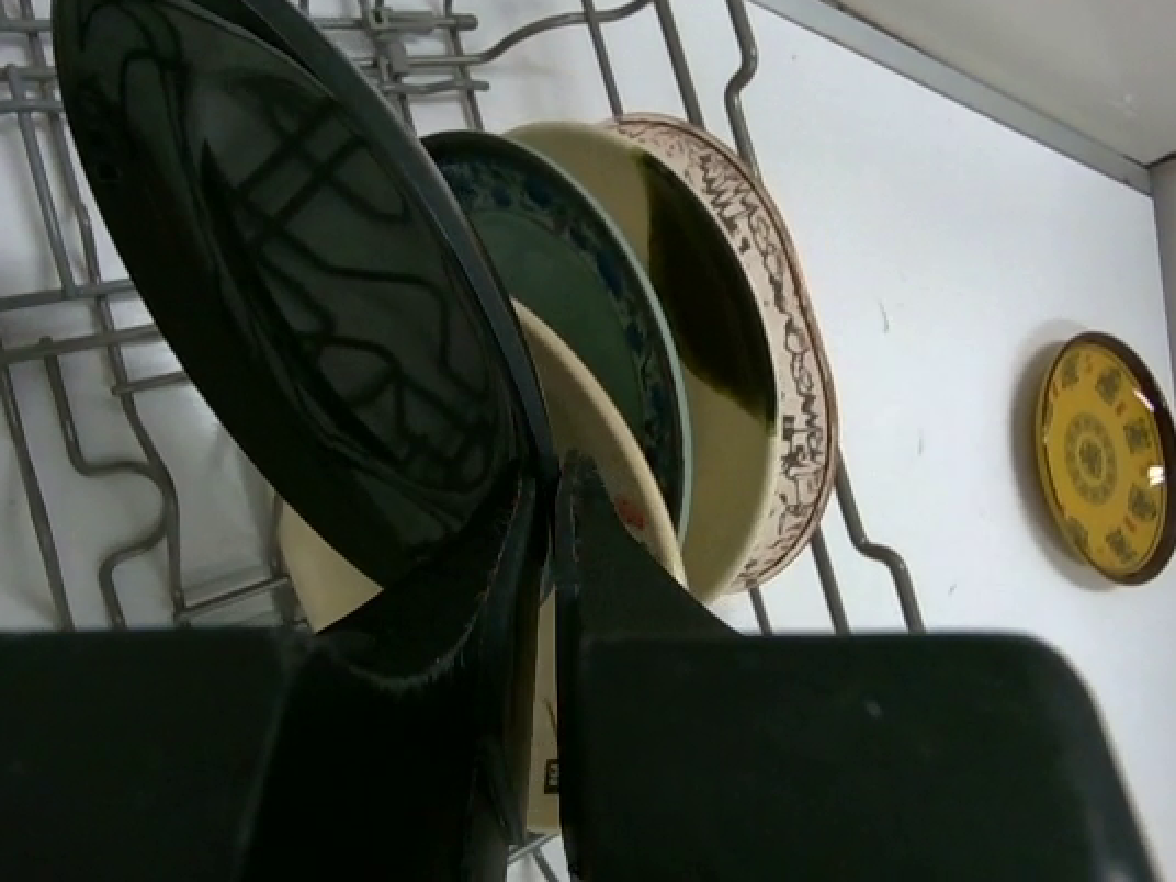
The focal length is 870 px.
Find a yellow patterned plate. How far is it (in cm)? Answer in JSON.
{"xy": [1109, 444], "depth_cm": 52.9}
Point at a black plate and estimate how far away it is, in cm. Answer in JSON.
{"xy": [308, 266], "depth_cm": 16.8}
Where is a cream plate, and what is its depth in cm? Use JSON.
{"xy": [586, 422], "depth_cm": 17.8}
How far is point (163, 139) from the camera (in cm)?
16.8
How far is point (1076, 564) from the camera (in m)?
0.498
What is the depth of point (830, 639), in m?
0.033
